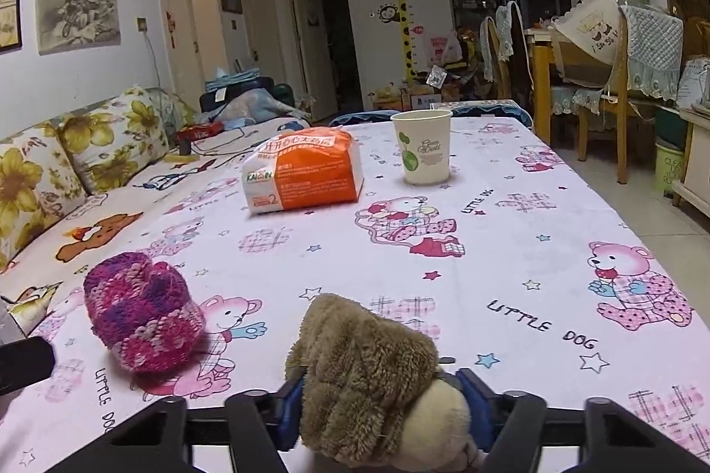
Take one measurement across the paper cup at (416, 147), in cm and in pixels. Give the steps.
Physical size ~ 5.4 cm
Opposite edges: (399, 147), (449, 147)
Size in pixels = 449 - 399 = 50 px
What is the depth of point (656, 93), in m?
1.23
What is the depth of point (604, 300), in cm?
20.6
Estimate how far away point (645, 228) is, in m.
1.17
